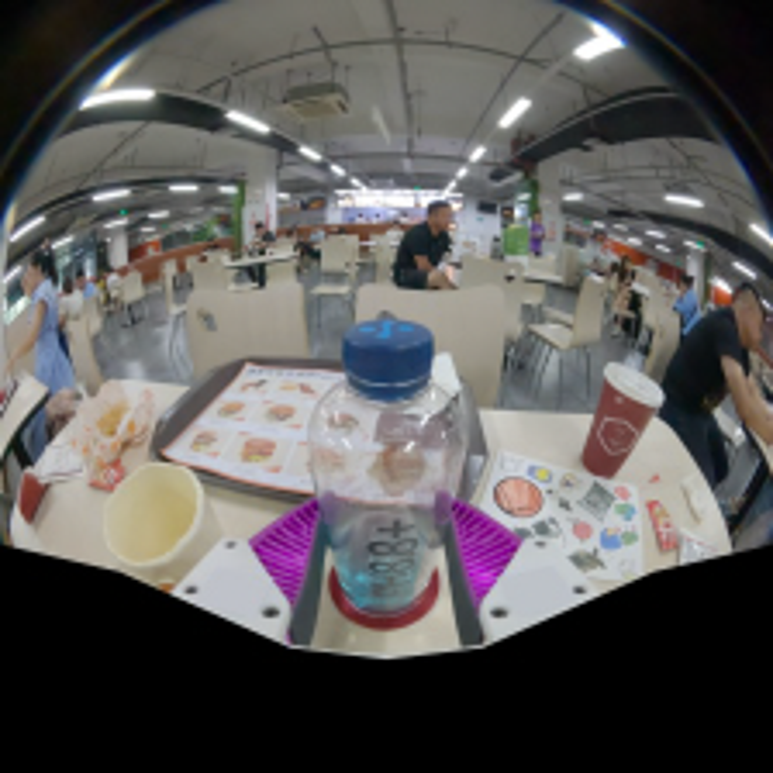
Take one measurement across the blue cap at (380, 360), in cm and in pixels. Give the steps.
Actual span ≈ 2.5 cm
Opposite edges: (343, 360), (429, 360)
Span in pixels = 429 - 343 = 86 px
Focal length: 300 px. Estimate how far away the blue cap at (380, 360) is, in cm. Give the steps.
Distance from the camera = focal length * actual span / span in pixels = 300 * 2.5 / 86 = 8.7 cm
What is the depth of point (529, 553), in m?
0.08
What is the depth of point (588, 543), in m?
0.22
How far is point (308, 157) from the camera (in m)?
4.73
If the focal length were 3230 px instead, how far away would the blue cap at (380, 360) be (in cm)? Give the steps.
Distance from the camera = focal length * actual span / span in pixels = 3230 * 2.5 / 86 = 93.9 cm
